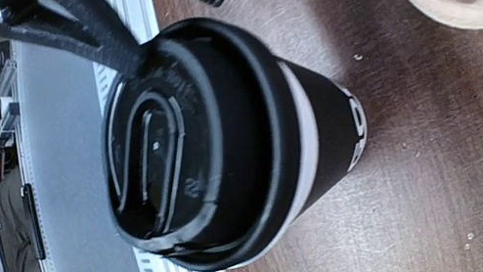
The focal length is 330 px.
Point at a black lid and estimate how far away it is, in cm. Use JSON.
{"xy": [197, 183], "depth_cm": 8.9}
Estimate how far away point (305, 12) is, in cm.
20.4
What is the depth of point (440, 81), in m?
0.149
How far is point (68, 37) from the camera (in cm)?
11.0
